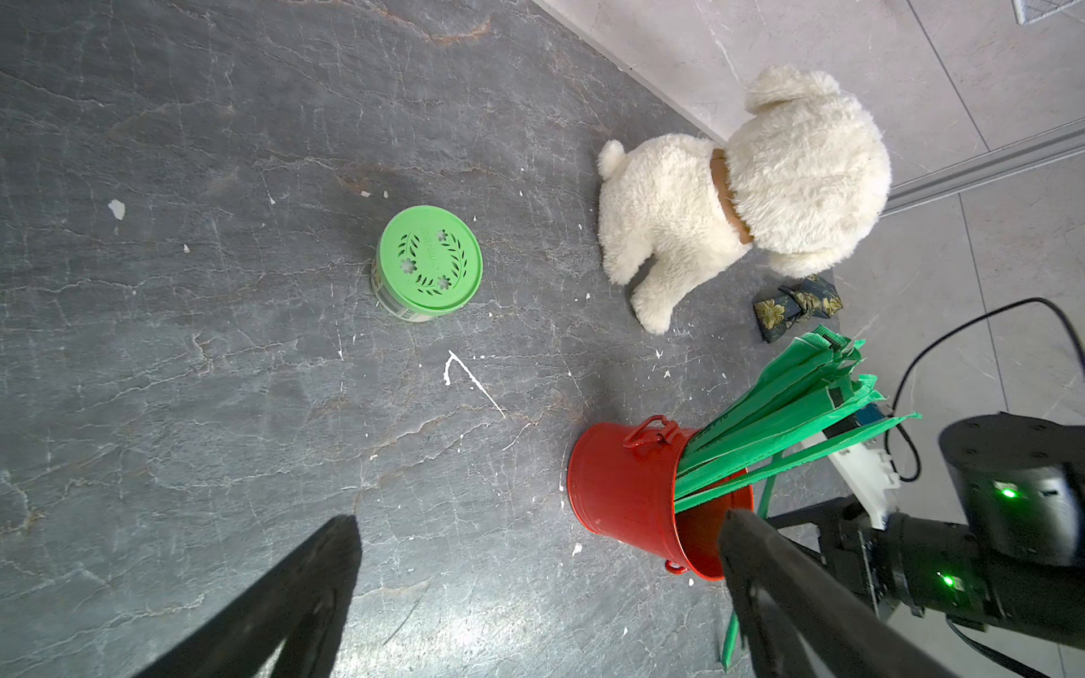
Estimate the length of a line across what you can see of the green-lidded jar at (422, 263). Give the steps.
True span ≈ 6.7 cm
Edge pixels: (377, 250), (480, 281)
Span in pixels = sqrt((480 - 377)^2 + (281 - 250)^2) = 108 px
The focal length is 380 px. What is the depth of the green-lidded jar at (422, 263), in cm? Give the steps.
Distance from the camera = focal length * true span / span in pixels = 380 * 6.7 / 108 = 23.6 cm
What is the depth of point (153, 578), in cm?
19.1
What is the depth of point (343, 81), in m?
0.282
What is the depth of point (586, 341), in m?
0.369
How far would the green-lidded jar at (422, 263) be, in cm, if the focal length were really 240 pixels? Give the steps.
Distance from the camera = focal length * true span / span in pixels = 240 * 6.7 / 108 = 14.9 cm
